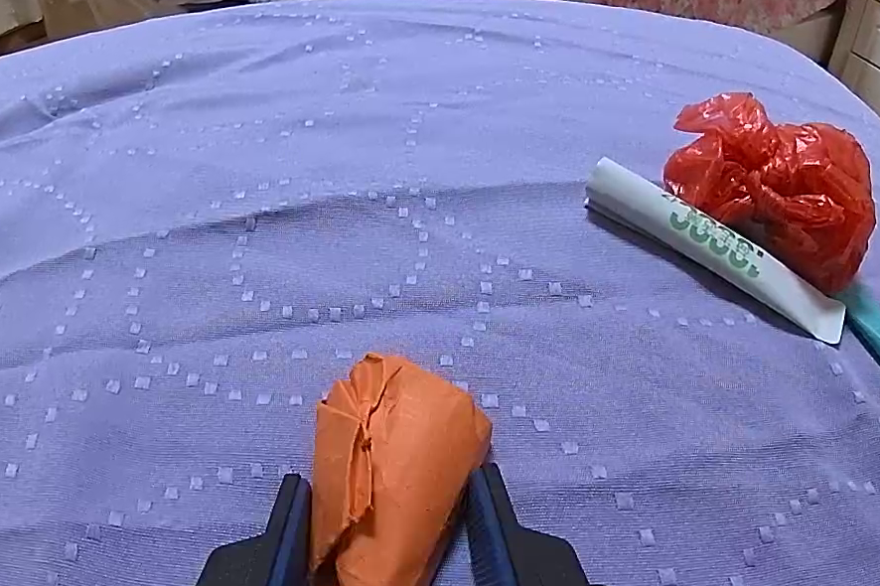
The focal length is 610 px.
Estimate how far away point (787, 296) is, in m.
0.154
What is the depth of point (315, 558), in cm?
10.8
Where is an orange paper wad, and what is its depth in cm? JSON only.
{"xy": [399, 442], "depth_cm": 11.5}
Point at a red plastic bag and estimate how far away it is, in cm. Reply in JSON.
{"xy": [791, 186], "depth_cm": 15.5}
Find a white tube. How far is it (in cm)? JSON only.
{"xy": [620, 195], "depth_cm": 17.8}
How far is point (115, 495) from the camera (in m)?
0.126
